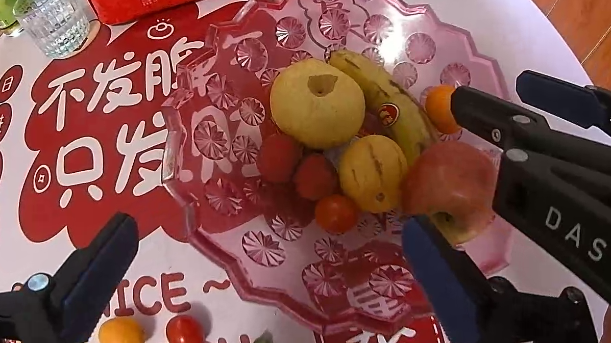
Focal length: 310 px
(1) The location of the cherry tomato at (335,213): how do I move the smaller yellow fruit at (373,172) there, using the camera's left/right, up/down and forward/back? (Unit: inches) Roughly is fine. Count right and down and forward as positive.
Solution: [-1, 1, 0]
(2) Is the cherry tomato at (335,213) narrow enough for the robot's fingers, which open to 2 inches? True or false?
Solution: true
